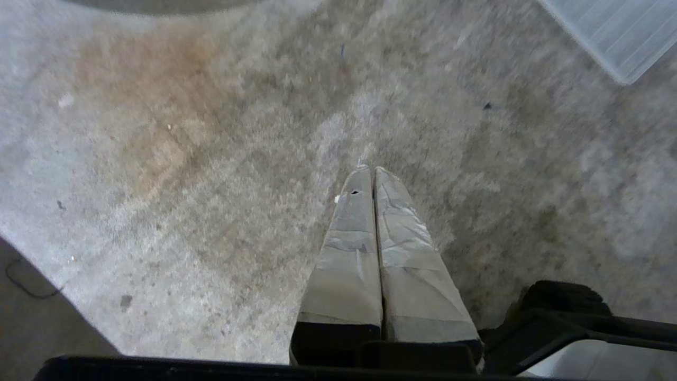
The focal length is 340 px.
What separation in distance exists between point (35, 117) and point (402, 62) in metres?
0.605

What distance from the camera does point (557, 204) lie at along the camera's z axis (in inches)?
21.81

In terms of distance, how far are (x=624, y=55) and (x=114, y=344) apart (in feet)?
3.154

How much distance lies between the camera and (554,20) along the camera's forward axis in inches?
21.22

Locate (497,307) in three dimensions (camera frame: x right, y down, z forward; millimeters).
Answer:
(267, 182, 564)

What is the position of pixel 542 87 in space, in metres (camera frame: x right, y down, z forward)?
(0.332, -0.178, 0.545)

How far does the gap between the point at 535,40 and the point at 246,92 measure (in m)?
0.472

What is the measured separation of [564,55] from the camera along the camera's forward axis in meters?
0.542

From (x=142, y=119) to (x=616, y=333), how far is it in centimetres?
68.9

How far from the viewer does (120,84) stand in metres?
0.552

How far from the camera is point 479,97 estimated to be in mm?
547

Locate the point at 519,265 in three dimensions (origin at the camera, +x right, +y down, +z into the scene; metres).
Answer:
(0.300, 0.112, 0.560)

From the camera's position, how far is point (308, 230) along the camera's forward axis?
1.833 ft

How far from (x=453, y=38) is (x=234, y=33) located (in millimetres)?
351

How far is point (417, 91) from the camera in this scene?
0.548 m

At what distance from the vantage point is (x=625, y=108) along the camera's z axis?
0.545m

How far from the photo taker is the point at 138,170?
558 mm

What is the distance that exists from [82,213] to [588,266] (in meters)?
0.843
